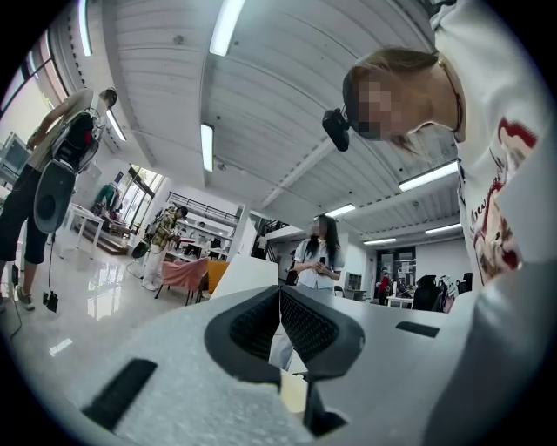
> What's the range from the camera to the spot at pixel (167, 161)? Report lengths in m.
It's 2.957 meters away.
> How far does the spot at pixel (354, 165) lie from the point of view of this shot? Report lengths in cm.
Looks like 208.8 centimeters.
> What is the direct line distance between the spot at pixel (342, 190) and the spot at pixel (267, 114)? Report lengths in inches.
Estimated: 87.1 inches.
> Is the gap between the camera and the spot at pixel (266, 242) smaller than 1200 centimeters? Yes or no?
Yes.
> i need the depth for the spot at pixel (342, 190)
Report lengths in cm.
282.6 centimeters.
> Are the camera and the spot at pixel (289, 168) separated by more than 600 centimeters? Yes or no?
No.
